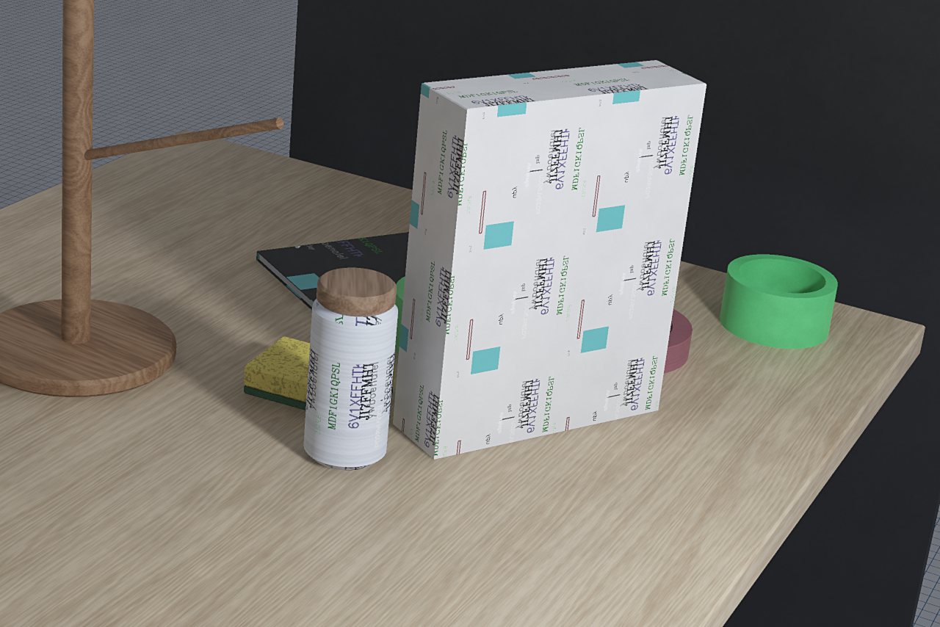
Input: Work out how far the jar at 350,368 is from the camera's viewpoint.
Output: about 1.32 m
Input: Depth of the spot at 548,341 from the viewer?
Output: about 1.41 m
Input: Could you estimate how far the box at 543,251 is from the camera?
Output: about 1.37 m
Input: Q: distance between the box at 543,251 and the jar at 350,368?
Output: about 0.17 m
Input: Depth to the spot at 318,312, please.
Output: about 1.32 m
